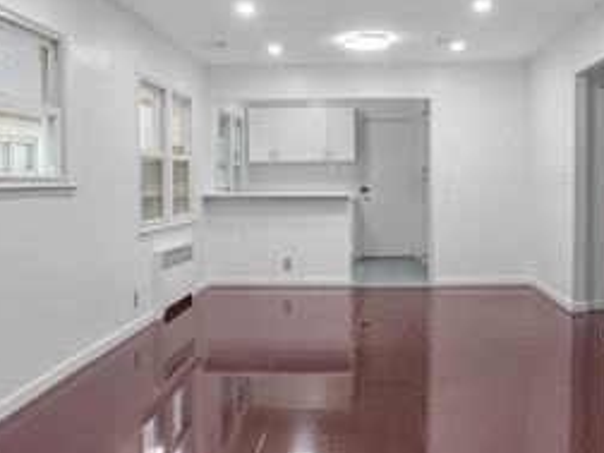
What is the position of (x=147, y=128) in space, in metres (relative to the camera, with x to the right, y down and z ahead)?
(-1.39, -0.92, 5.68)

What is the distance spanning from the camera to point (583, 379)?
355cm

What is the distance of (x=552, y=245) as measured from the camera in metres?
5.75

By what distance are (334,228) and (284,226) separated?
569mm

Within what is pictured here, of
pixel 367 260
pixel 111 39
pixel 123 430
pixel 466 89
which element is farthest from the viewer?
pixel 367 260

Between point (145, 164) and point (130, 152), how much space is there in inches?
31.1

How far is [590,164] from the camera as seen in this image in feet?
17.1

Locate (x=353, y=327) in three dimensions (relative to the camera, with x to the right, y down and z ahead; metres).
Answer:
(0.45, 0.82, 4.99)

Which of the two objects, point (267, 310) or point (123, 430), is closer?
point (123, 430)

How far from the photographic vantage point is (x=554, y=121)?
5544 millimetres

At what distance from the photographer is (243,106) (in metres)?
8.44

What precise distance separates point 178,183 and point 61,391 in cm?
326

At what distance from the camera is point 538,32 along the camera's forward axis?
5137 millimetres

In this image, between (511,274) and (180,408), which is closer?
(180,408)

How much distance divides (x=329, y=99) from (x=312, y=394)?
4131 millimetres

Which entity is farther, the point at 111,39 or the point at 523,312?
the point at 523,312

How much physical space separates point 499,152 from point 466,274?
1424 mm

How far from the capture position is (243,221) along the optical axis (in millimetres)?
6931

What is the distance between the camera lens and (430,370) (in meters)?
3.83

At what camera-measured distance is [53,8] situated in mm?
3663

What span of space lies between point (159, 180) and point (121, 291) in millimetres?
1589

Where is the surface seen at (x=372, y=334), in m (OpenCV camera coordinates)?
(0.58, 0.84, 4.75)

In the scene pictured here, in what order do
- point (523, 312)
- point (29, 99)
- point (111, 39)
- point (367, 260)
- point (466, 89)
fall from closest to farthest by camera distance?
point (29, 99), point (111, 39), point (523, 312), point (466, 89), point (367, 260)
